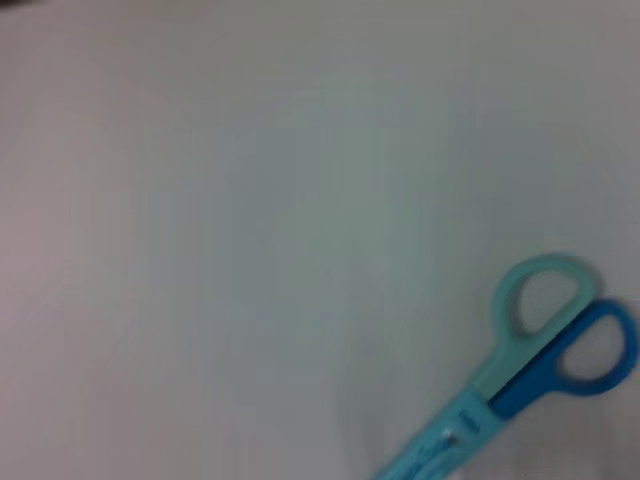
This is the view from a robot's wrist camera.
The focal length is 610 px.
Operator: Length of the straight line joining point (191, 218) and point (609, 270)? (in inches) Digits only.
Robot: 5.8
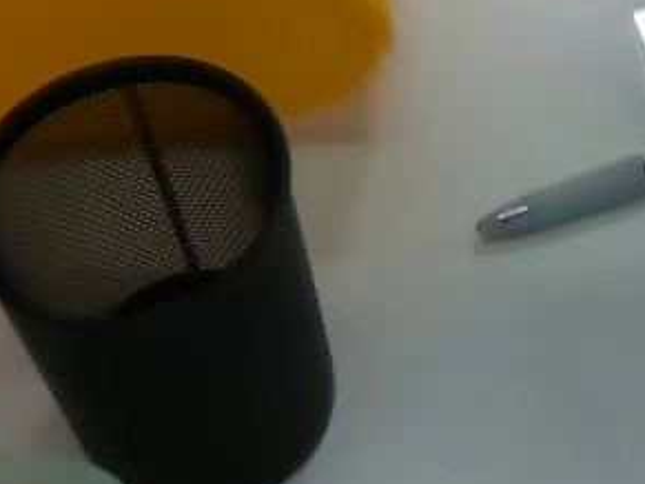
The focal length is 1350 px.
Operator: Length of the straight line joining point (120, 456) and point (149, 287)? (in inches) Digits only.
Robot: 2.9
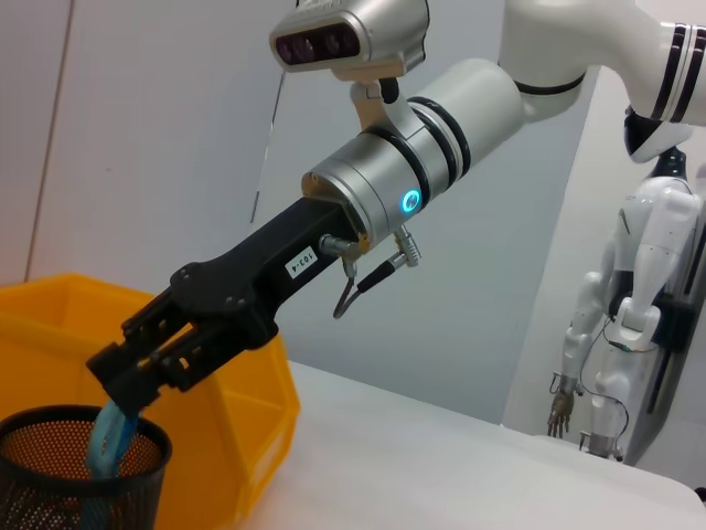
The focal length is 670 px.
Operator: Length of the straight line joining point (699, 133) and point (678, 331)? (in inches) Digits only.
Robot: 36.1
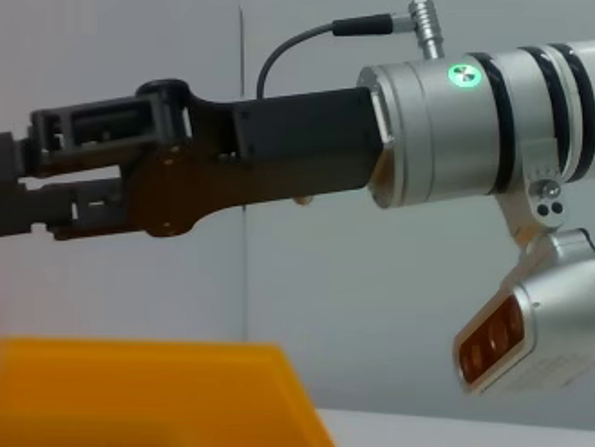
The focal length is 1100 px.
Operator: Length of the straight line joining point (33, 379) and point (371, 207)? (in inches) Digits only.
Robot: 15.6
